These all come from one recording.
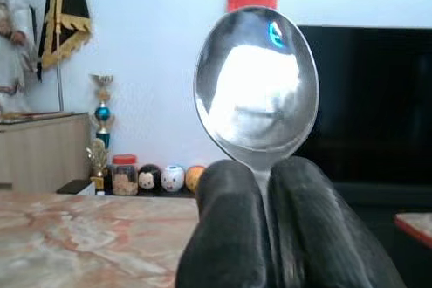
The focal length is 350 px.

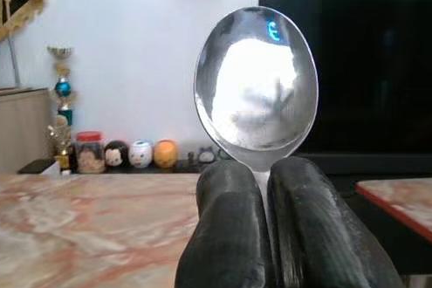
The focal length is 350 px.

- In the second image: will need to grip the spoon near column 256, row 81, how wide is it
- 0.043 metres
